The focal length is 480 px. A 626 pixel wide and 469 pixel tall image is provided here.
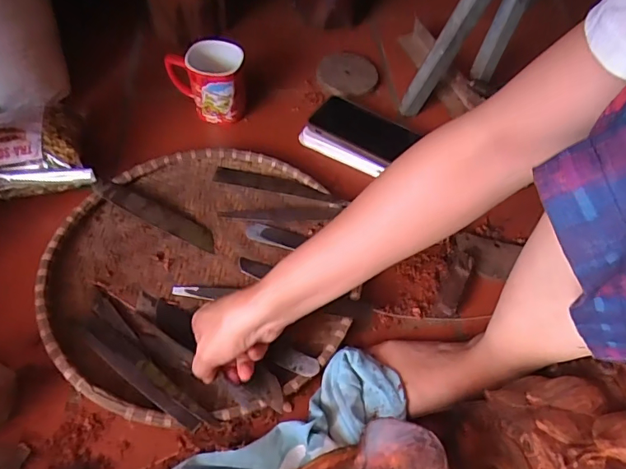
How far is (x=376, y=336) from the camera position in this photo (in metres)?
0.530

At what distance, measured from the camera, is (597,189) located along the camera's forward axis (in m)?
0.174

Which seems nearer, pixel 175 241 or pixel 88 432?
pixel 88 432

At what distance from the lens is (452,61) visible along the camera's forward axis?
66.8 cm

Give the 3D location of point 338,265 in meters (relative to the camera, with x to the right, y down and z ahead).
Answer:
(0.020, 0.024, 0.367)

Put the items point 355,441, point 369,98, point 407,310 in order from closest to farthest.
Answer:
point 355,441, point 407,310, point 369,98

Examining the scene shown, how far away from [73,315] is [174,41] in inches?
20.82

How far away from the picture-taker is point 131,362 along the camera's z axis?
1.600 feet

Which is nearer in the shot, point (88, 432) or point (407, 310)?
point (88, 432)

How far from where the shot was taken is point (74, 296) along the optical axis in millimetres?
535

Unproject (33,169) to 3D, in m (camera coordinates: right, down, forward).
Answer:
(-0.322, -0.076, 0.579)

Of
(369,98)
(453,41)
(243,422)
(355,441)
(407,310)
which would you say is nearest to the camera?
(355,441)

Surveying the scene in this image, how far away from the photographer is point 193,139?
752mm

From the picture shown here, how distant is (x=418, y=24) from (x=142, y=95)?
1.498 feet

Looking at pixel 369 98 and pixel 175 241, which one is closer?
pixel 175 241

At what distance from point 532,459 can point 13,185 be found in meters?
0.602

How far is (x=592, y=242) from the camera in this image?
0.588 feet

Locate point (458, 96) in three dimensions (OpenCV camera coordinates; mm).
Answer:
(225, -213, 721)

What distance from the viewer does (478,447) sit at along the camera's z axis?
0.329m

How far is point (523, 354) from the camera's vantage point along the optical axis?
0.371 m

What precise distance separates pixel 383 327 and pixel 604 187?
38.5 centimetres

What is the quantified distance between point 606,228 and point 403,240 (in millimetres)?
187

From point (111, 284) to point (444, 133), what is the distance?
15.92 inches
